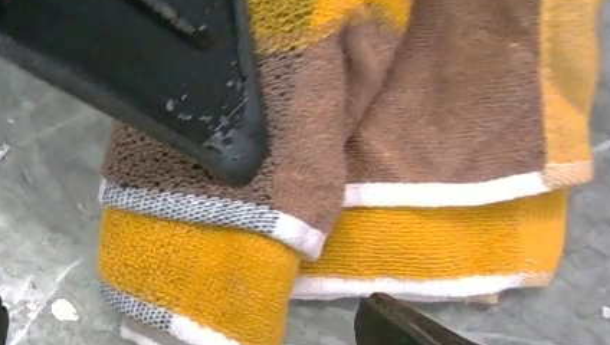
| distance camera to the point at 111,68 | 125 mm |
| depth at the point at 489,32 | 182 mm |
| camera-to-point at 514,150 distance | 187 mm |
| measured depth of the point at 295,7 | 147 mm |
| est. distance the point at 514,150 to the point at 111,68 | 116 mm |
| Euclidean the point at 489,32–the point at 369,164 | 48 mm |
